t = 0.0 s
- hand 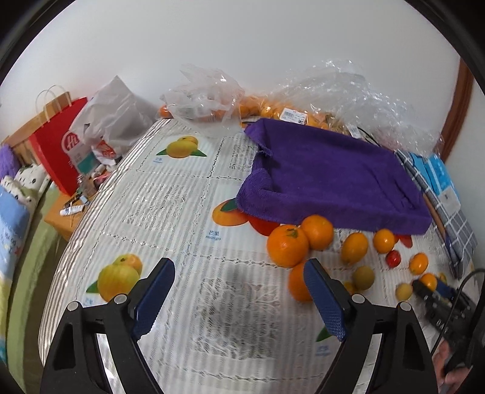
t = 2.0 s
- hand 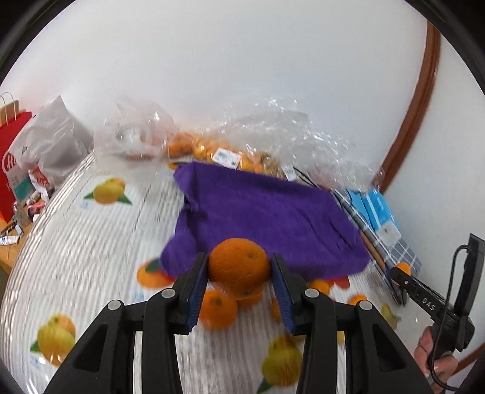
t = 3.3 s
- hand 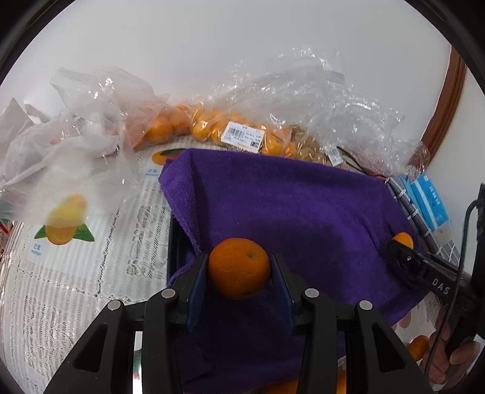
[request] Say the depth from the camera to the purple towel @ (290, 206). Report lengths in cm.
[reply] Approximately 21.0 cm.
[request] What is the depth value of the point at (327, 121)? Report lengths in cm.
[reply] It's 29.5 cm away.
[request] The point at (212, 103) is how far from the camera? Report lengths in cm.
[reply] Depth: 26.6 cm.
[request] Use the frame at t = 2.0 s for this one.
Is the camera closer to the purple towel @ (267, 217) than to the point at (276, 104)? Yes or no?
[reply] Yes.
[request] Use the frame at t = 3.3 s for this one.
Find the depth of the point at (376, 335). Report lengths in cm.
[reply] The depth is 4.7 cm.
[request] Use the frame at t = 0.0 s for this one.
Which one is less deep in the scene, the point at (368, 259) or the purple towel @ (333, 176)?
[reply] That would be the point at (368, 259).
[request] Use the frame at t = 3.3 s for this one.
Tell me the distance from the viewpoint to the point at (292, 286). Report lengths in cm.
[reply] Approximately 8.0 cm.
